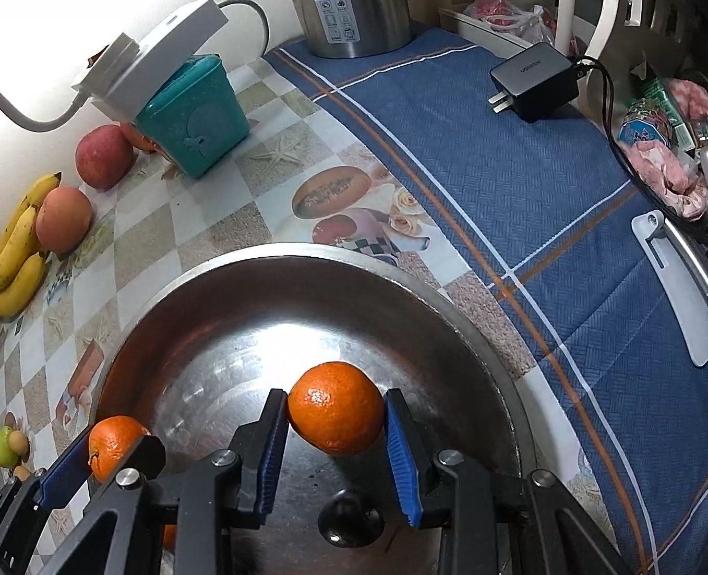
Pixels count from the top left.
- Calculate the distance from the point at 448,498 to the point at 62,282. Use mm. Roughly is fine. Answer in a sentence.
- The point at 448,498 and the point at 62,282 are 379 millimeters apart.
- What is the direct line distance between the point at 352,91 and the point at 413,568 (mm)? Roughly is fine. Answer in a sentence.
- The 3D distance between the point at 352,91 and the point at 413,568 comes to 351 millimeters.
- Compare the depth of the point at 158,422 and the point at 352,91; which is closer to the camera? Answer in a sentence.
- Looking at the point at 158,422 and the point at 352,91, the camera sits closer to the point at 158,422.
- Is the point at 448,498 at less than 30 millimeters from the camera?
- No
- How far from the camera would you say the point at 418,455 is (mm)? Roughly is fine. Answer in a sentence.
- The point at 418,455 is at a depth of 80 millimeters.
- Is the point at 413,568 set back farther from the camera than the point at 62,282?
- No
